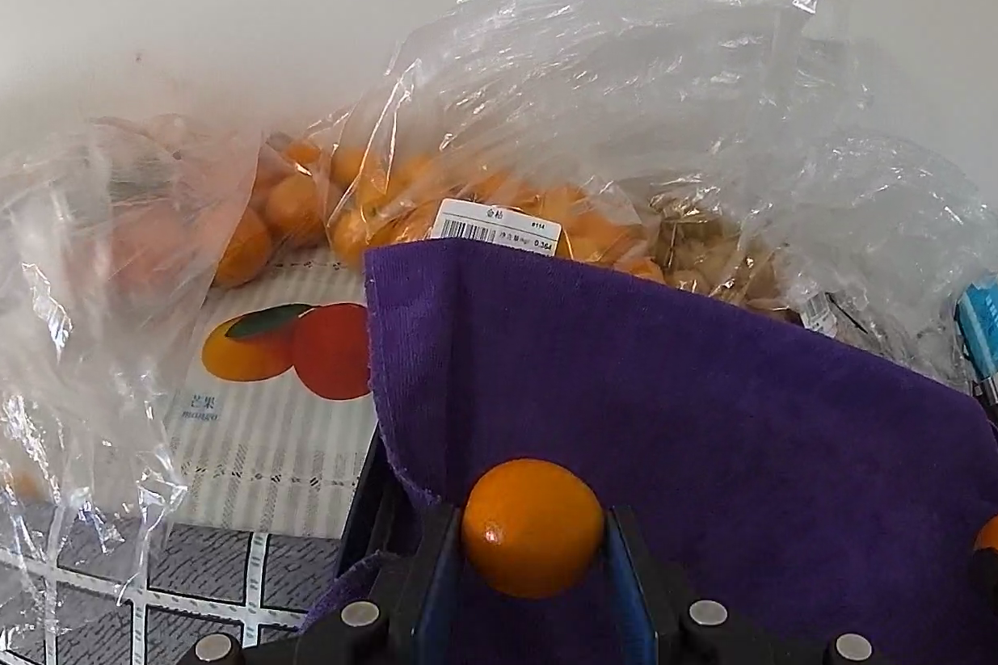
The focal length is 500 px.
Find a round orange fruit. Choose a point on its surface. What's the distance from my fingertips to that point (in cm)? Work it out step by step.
Where the fingertips would meet: at (531, 522), depth: about 13.1 cm
Round orange fruit: at (532, 523), depth: about 10.7 cm
Forward = object depth - fingertip depth = 10.7 - 13.1 = -2.4 cm
Right of the fingertips: about 0.0 cm
Down from the fingertips: about -0.6 cm
Distance = sqrt(forward^2 + right^2 + down^2) = sqrt((-2.4)^2 + 0.0^2 + (-0.6)^2) = 2.5 cm
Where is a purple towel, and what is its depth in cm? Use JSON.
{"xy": [820, 486], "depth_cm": 19.7}
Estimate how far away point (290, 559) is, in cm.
13.9
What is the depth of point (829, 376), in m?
0.21
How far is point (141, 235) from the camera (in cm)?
14.1
